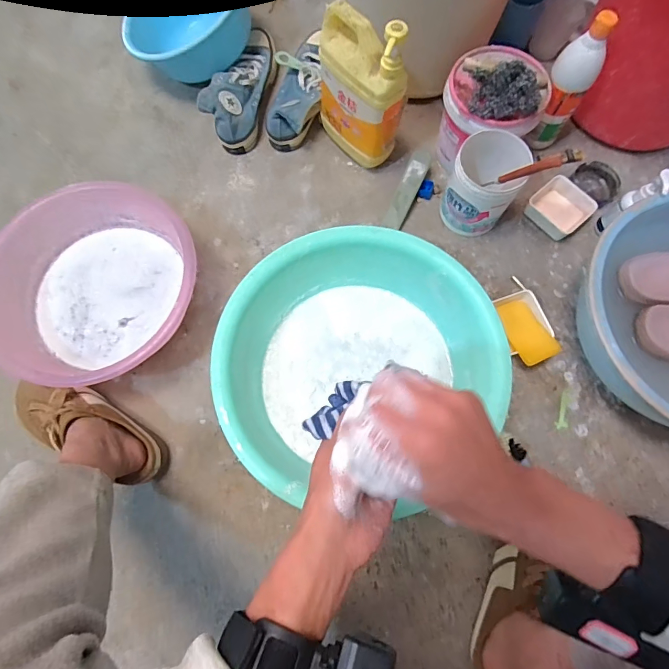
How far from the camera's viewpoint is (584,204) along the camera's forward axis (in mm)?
720

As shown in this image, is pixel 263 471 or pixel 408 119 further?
pixel 408 119

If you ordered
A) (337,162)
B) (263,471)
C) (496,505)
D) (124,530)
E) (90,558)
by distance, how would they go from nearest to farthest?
(496,505)
(90,558)
(263,471)
(124,530)
(337,162)

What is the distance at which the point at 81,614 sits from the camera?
0.944 feet

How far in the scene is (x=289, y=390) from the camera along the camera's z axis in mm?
606

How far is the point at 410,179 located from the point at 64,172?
0.640 meters

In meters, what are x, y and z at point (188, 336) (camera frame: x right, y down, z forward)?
(-0.236, 0.003, 0.666)

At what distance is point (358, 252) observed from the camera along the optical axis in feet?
1.962

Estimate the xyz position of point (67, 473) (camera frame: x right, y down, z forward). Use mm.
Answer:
(-281, 146, 435)

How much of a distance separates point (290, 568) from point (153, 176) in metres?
0.739

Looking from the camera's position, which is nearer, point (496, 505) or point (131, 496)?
point (496, 505)

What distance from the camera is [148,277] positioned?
0.670 metres

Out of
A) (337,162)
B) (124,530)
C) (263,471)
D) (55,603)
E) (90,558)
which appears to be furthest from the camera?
(337,162)

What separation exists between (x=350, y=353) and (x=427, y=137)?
1.513ft

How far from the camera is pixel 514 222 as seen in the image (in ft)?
2.383

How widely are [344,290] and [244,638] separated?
0.493 m

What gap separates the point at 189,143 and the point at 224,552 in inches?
27.93

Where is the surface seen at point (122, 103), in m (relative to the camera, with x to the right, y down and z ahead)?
(-0.427, -0.467, 0.834)

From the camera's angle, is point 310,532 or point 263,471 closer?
point 310,532

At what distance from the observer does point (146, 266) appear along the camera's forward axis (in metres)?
0.674

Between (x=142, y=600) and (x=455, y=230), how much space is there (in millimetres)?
736

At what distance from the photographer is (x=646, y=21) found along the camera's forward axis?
1.954 ft

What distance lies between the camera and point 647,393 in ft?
1.646
